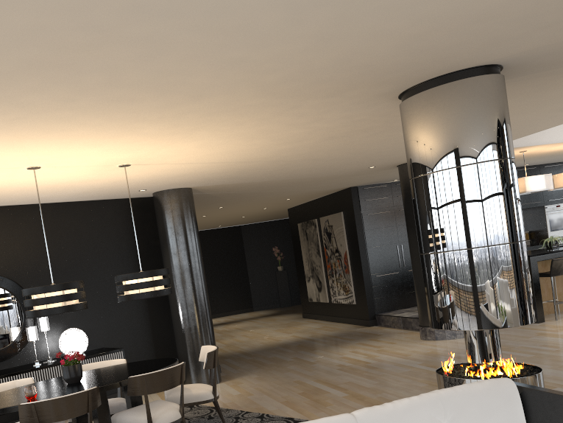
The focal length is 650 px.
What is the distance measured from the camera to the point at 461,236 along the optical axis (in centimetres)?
471

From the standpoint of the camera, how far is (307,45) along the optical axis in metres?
3.63

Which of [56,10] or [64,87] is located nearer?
[56,10]

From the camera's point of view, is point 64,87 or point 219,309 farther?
point 219,309

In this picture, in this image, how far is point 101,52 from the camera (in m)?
3.25

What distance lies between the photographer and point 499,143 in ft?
15.2

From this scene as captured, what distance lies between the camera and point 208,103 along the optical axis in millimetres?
4556

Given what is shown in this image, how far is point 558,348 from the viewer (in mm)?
7911

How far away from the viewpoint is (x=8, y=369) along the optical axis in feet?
24.8

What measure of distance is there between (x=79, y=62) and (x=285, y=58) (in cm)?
114

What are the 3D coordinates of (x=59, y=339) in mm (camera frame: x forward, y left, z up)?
(7779, 2711, -1552)

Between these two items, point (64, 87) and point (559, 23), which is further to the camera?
point (559, 23)

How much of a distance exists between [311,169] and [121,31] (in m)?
6.19

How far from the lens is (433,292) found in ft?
16.3

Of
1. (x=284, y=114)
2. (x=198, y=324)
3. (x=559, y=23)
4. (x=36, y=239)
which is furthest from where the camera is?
(x=198, y=324)

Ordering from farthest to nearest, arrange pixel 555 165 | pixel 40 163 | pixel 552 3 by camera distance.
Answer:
pixel 555 165 > pixel 40 163 > pixel 552 3

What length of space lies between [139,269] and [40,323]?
1.69 meters

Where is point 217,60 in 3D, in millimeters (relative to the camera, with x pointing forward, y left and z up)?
(3642, 348, 813)

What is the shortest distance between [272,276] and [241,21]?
57.2 feet

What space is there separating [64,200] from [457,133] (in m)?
5.44

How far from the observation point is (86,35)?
9.84ft

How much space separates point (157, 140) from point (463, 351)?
522cm

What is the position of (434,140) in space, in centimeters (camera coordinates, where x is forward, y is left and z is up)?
(483, -112, 51)
